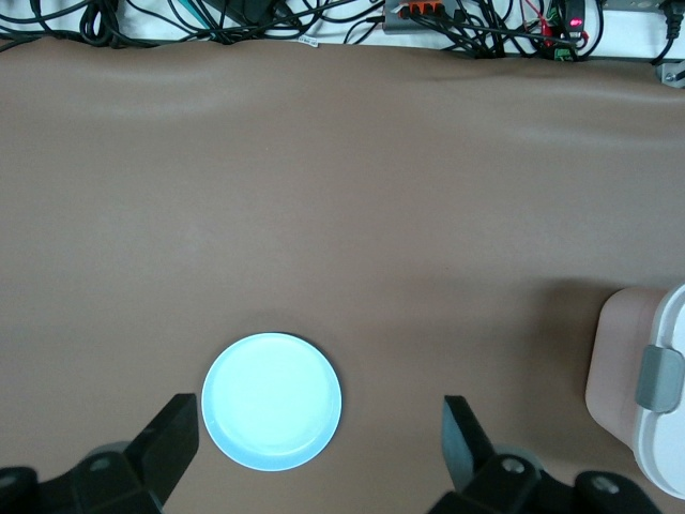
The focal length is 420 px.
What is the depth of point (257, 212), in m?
0.57
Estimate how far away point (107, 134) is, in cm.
56.4
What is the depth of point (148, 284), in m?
0.57
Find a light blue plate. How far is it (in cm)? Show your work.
Position in the image: (272, 398)
Opposite edges: (271, 333), (271, 470)
Size in pixels = 470 - 333 = 137 px
Actual size ≈ 18.5 cm
Distance from the camera = focal length · actual size / size in pixels = 420 · 18.5 / 137 = 56.7 cm
